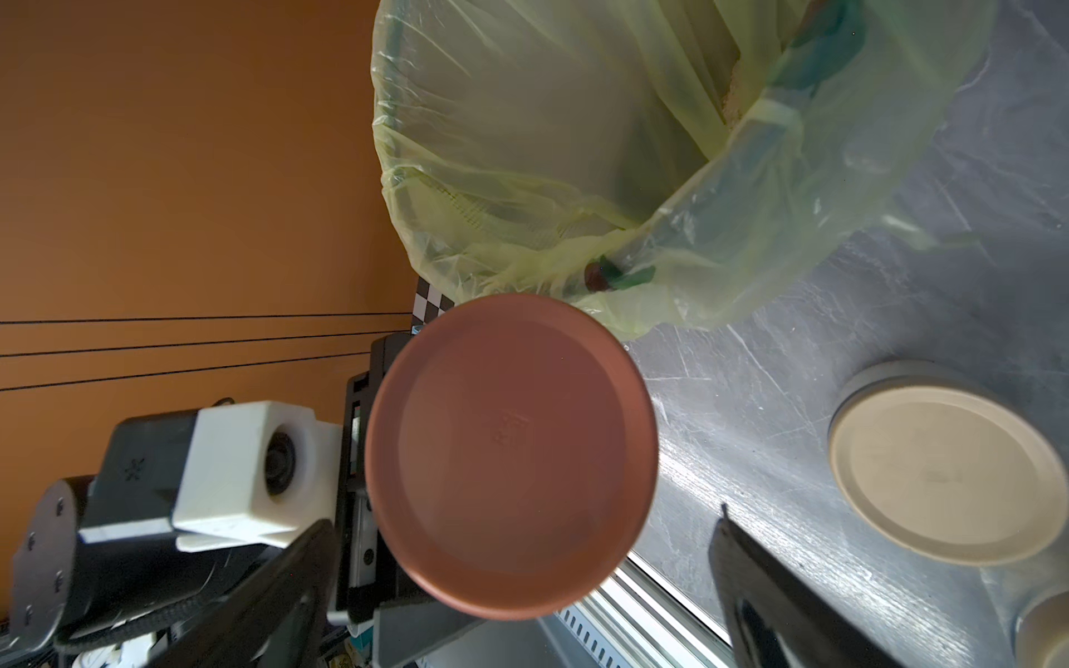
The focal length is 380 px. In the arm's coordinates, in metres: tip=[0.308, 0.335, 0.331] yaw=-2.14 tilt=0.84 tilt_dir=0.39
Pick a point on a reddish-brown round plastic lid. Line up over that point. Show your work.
Reddish-brown round plastic lid: at (514, 425)
Going straight down, the gripper lands at: (525, 539)
Offset right in the picture ~ -0.002 m
Offset up in the picture ~ 0.027 m
Picture right, in the arm's axes = (cos(yaw), sin(yaw)) = (cos(-2.14), sin(-2.14)) = (-0.539, -0.842)
Picture up, in the arm's axes = (-sin(yaw), cos(yaw)) = (0.842, -0.539)
Move = offset right * picture right + offset up * picture up = -0.002 * (-0.539, -0.842) + 0.027 * (0.842, -0.539) = (0.024, -0.013) m
New position = tip + move = (0.308, 0.335) + (0.024, -0.013) = (0.332, 0.322) m
Length of the move = sqrt(0.024**2 + (-0.013)**2) = 0.027 m
Already lined up (within 0.02 m)? 0.027 >= 0.02, so no
